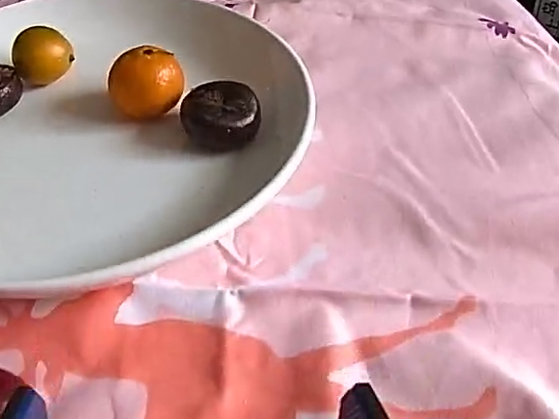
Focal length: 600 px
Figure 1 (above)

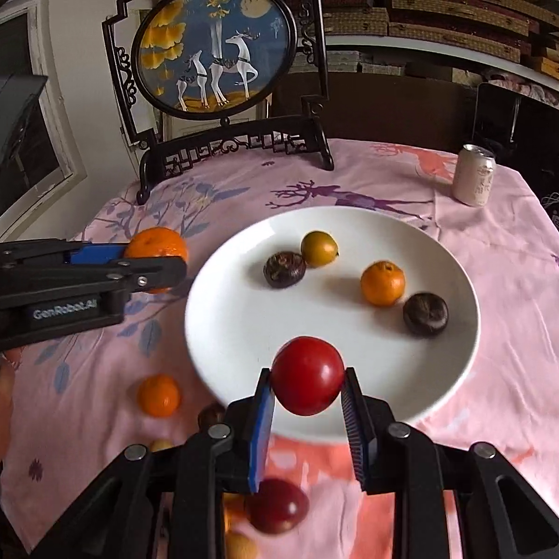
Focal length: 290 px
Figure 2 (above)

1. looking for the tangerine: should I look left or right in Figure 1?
left
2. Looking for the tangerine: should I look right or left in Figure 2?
right
